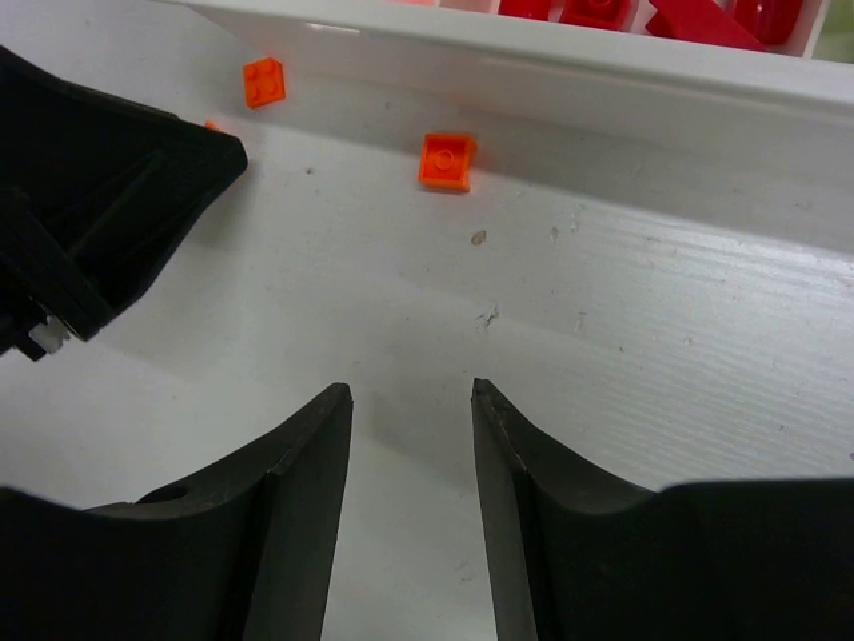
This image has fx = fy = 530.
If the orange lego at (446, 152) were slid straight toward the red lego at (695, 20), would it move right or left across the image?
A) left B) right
B
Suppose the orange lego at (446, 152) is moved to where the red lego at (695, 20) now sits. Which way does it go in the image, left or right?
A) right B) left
A
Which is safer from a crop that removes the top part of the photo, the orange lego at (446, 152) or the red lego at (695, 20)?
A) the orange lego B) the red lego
A
